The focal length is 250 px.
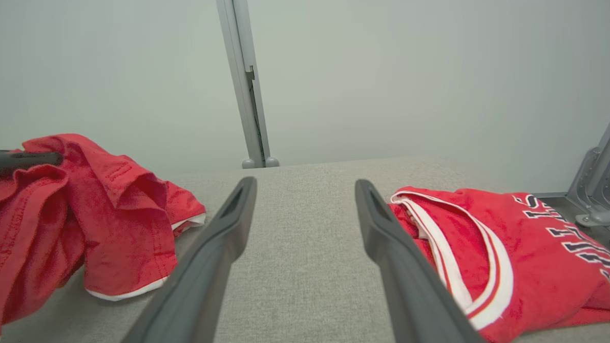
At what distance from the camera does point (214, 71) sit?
0.624 meters

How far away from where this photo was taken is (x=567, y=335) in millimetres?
179

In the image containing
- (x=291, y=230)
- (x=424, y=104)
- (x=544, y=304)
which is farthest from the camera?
(x=424, y=104)

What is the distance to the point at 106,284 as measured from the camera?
0.214 meters

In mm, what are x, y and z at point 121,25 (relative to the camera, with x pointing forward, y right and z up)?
(574, -431, 343)

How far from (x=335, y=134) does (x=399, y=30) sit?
11.45 inches

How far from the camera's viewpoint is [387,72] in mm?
615

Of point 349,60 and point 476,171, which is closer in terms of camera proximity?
point 476,171

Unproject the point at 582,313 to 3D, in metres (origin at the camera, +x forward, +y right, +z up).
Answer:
(0.185, 0.225, -0.115)

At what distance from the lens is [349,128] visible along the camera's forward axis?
0.690 meters

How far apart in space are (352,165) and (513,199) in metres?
0.230

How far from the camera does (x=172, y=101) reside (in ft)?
2.169

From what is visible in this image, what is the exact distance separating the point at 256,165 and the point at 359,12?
47.6cm

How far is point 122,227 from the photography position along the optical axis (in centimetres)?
21.9

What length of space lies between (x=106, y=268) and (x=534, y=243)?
1.278 ft

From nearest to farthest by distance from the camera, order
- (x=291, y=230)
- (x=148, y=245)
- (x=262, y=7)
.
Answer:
(x=148, y=245)
(x=291, y=230)
(x=262, y=7)

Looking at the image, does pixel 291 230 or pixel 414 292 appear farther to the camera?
pixel 291 230

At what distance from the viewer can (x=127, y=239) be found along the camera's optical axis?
22.2 cm

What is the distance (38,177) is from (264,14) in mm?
534

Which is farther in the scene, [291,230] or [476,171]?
[476,171]

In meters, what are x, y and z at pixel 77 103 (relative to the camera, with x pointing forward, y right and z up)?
(0.667, -0.622, 0.185)

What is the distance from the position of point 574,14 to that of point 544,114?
244 millimetres

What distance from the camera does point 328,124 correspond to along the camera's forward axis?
2.251ft
